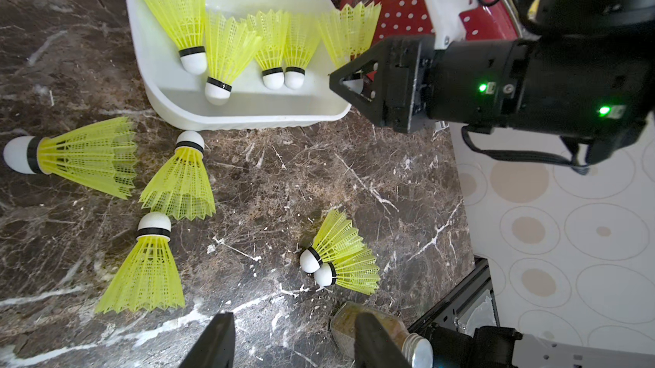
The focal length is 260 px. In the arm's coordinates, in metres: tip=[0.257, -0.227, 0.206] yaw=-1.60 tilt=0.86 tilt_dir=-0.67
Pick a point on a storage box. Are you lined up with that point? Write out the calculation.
Storage box: at (247, 119)
Spot straight below the gripper: (179, 265)
Error right in the picture ~ 0.036 m
Error up in the picture ~ 0.128 m
Picture right, in the arm's axes = (cos(yaw), sin(yaw)) = (cos(-1.60), sin(-1.60)) = (-0.029, -1.000)
Picture up, in the arm's axes = (-sin(yaw), cos(yaw)) = (1.000, -0.029)
Move = error right * picture right + error up * picture up = 0.036 * (-0.029, -1.000) + 0.128 * (1.000, -0.029) = (0.127, -0.040) m
Goal = tip + move = (0.257, -0.227) + (0.127, -0.040) = (0.384, -0.267) m
Length of the move = sqrt(0.127**2 + (-0.040)**2) = 0.133 m
Lined up (within 0.02 m)? 0.133 >= 0.02, so no
